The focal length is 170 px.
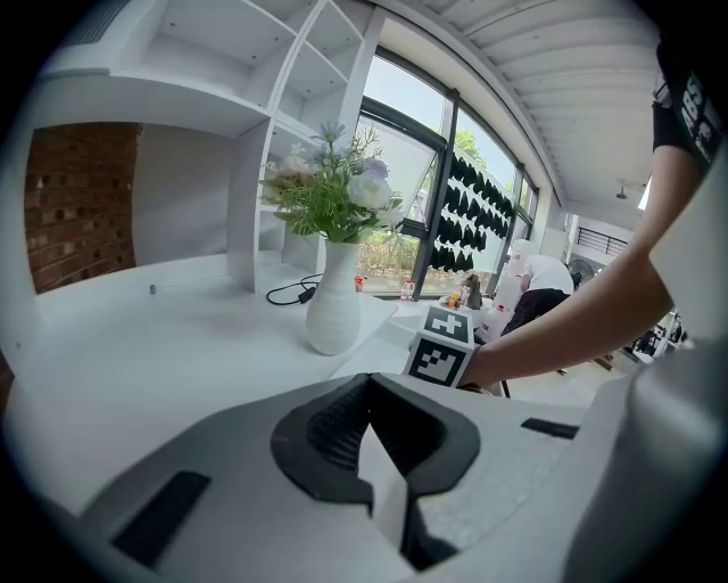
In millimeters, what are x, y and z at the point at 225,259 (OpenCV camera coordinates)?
(-530, -117, 540)

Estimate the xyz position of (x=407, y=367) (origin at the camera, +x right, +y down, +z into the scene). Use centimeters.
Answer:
(4.9, 9.1, 19.0)

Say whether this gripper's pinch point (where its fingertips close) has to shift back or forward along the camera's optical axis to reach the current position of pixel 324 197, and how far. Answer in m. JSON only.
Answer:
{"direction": "forward", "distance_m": 0.048}

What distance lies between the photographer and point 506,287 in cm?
176.1

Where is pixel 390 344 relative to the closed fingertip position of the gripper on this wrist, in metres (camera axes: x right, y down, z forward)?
(0.079, 0.140, 0.478)

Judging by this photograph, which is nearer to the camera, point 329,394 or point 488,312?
point 329,394

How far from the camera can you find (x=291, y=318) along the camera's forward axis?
391 mm

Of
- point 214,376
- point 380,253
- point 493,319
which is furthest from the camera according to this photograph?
point 493,319

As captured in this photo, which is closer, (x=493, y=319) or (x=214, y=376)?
(x=214, y=376)

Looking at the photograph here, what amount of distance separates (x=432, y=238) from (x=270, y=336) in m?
1.582

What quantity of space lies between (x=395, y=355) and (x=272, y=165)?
573mm

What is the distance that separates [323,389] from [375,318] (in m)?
0.405

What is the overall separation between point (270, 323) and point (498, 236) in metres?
2.935

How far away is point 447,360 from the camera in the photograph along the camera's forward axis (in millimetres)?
170

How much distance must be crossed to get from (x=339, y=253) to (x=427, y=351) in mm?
179

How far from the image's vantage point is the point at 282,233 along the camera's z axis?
0.780m

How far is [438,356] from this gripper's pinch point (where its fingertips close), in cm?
9.8

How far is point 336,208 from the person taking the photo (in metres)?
0.158

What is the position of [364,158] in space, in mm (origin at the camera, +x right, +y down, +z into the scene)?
(-2, -140, 158)

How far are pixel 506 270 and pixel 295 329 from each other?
252.5 cm

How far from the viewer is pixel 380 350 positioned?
55.5cm

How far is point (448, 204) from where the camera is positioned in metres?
1.524

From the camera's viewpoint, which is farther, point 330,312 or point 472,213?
point 472,213

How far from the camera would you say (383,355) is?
1.739 feet

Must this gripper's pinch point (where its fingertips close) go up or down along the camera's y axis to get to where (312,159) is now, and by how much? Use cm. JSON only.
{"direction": "up", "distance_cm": 19.5}

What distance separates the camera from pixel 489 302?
2.179m

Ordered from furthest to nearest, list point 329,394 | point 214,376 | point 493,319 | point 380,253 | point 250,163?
point 493,319
point 380,253
point 250,163
point 214,376
point 329,394
